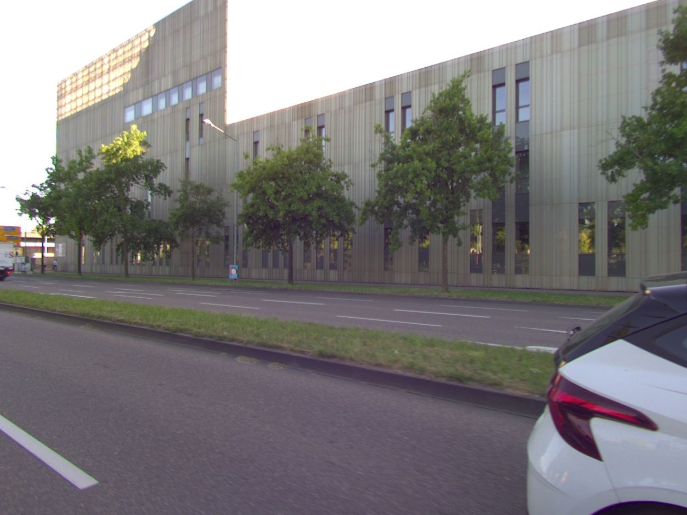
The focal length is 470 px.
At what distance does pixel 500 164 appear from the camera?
19.4 m

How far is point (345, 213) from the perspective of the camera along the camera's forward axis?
25.4 metres

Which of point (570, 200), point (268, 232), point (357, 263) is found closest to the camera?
point (570, 200)

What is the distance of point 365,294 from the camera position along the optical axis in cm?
2290

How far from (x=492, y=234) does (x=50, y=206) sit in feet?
132

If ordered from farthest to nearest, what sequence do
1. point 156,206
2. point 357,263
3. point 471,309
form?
point 156,206 → point 357,263 → point 471,309

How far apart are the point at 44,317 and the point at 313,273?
81.8ft

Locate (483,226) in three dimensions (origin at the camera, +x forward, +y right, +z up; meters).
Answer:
(27.68, 8.07, 1.76)

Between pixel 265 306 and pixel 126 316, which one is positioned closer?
pixel 126 316

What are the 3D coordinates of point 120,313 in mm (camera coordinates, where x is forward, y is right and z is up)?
(10679, -5136, -1257)

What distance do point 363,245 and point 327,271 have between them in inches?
148

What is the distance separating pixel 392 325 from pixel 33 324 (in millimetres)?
8084

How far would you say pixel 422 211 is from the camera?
71.2ft

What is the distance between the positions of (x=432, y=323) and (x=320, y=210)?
15599 millimetres

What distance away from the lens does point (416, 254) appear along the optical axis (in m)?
30.3

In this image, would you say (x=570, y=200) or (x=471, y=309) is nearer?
(x=471, y=309)

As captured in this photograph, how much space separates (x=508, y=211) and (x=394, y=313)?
15.6 m

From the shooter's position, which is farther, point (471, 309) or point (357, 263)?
point (357, 263)

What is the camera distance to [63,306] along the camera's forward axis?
496 inches

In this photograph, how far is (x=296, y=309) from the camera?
14809 mm

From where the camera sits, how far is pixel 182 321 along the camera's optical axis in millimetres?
8788

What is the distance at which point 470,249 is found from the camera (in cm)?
2812

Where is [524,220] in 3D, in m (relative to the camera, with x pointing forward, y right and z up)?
(26.22, 9.89, 1.97)
